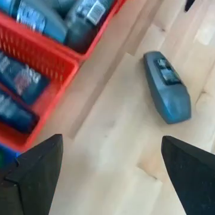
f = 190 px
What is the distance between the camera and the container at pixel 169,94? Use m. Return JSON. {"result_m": 0.244}
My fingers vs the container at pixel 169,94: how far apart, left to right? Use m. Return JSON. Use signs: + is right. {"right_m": 0.083}
